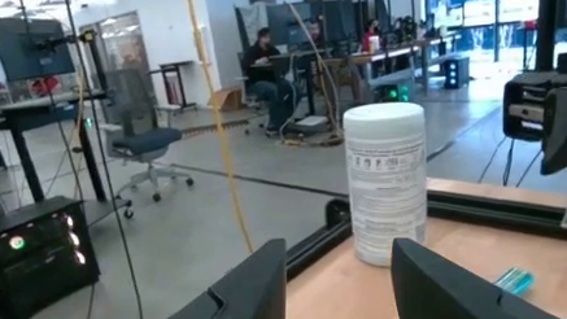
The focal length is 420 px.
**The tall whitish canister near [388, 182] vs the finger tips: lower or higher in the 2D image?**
Higher

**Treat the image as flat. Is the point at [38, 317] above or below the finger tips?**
Below

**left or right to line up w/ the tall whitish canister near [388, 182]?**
Right

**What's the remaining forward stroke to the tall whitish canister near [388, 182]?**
~16.1 in

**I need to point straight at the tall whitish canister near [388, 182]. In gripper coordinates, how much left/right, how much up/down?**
Right: 4.1 in and down: 5.2 in

